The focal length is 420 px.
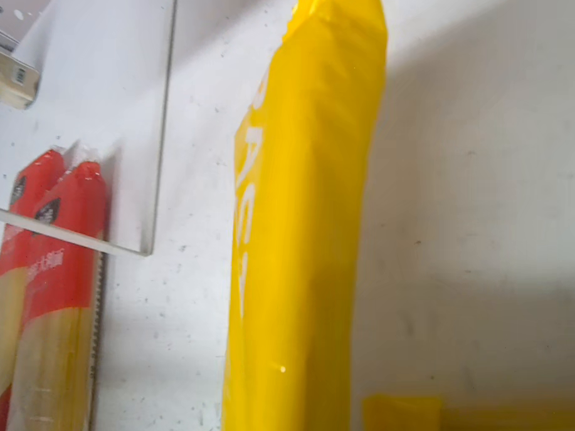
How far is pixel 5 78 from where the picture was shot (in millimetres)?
519

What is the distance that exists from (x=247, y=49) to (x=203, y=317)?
5.65 inches

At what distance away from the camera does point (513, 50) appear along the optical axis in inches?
5.65

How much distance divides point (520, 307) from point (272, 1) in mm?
198

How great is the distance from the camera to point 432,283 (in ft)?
0.455

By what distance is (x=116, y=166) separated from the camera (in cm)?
32.6

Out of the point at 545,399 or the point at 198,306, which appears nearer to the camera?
the point at 545,399

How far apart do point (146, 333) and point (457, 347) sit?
176 millimetres

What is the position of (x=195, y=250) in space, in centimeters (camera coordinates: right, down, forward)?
(-5.1, 1.9, 22.9)

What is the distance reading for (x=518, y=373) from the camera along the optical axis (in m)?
0.116

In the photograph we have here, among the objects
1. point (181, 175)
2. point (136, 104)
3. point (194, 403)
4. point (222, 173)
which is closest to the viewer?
point (194, 403)

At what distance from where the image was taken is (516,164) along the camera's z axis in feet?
0.434

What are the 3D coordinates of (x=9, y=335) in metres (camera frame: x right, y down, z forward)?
(-0.224, 0.091, 0.325)

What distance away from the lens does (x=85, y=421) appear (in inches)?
9.64

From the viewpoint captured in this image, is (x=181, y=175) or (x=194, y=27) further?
(x=194, y=27)

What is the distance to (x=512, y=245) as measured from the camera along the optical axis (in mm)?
126

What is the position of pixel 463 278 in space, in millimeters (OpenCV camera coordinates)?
(55, 19, 133)

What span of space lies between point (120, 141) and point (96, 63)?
134mm

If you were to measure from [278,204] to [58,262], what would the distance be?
0.251m

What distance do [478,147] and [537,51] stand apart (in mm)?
31

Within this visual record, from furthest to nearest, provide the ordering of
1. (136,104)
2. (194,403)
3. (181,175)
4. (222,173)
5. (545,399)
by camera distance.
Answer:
(136,104), (181,175), (222,173), (194,403), (545,399)

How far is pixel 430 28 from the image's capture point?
0.168 metres

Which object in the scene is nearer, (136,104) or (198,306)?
(198,306)
